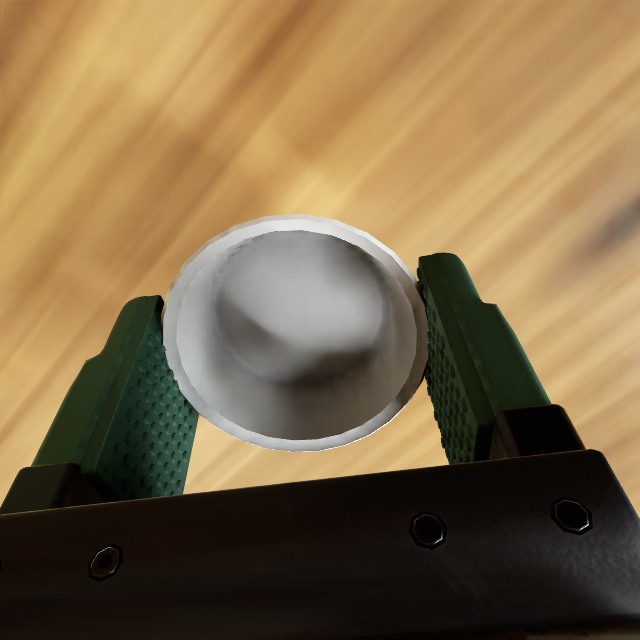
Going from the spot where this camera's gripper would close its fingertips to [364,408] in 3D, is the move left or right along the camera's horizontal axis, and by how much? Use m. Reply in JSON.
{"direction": "right", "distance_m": 0.019}

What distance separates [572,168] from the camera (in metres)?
0.17

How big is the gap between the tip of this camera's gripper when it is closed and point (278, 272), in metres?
0.02

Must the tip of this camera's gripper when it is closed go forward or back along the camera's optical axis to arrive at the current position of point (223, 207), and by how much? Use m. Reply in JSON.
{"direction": "forward", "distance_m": 0.048}

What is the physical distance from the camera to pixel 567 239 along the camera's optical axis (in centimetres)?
18.4

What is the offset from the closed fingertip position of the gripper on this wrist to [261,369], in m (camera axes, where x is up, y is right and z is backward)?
(-0.014, -0.013, -0.016)

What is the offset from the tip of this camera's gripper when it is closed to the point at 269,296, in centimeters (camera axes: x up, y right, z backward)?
(0.9, -0.9, -0.4)

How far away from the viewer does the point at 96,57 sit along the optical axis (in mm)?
157

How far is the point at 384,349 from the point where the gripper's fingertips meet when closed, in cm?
2.7

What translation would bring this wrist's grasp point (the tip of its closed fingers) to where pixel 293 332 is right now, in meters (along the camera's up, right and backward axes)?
(-0.002, -0.002, -0.010)

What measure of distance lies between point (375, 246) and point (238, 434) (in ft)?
0.22

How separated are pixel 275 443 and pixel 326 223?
6.6cm

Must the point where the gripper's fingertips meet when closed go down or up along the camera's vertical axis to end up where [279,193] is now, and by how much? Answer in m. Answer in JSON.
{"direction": "up", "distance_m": 0.051}

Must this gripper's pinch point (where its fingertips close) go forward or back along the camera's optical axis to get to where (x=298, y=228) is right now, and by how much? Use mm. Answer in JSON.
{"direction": "back", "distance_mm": 26}

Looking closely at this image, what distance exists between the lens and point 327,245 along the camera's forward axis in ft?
0.42

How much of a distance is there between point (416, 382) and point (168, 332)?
0.217 ft

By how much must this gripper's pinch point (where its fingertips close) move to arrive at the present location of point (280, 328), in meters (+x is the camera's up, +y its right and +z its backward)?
(0.000, -0.006, -0.009)

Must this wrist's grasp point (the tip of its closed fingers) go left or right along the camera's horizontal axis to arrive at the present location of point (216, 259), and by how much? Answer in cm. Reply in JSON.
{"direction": "left", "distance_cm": 2.0}

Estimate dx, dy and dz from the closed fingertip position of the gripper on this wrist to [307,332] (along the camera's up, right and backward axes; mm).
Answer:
(-2, 2, -9)

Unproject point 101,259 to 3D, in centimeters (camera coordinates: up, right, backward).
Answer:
(2.5, -9.0, -18.9)
